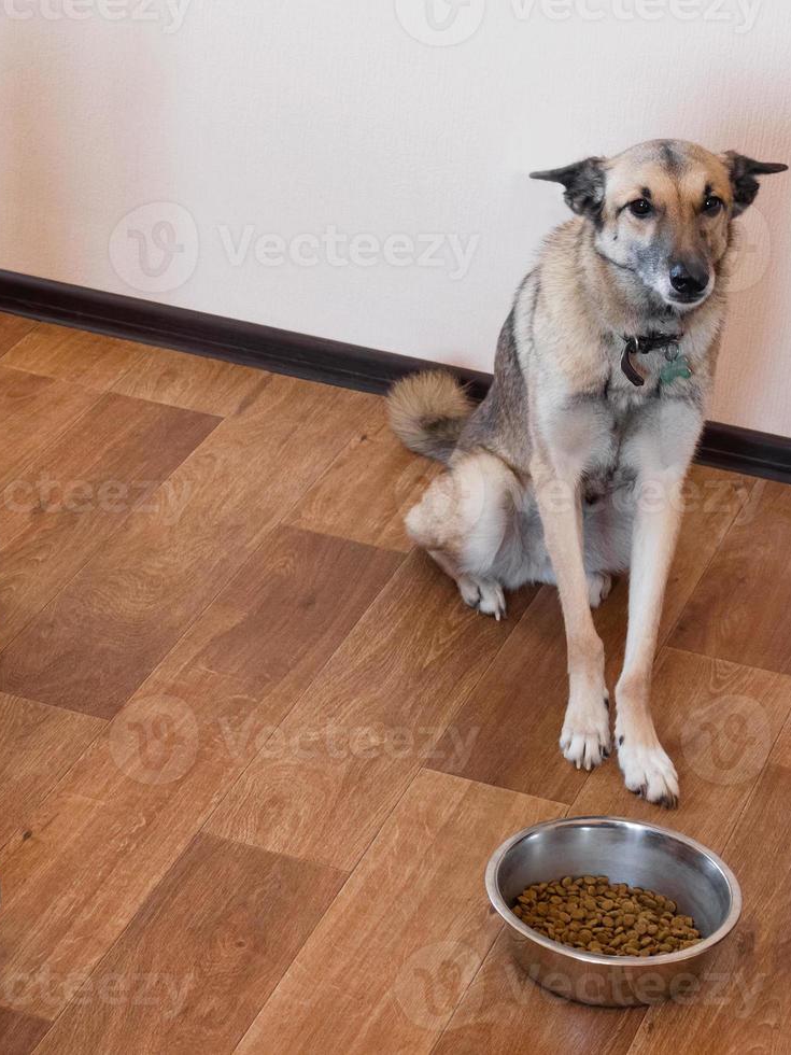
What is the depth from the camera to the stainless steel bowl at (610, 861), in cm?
255.9
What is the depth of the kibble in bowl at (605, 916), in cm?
253.7
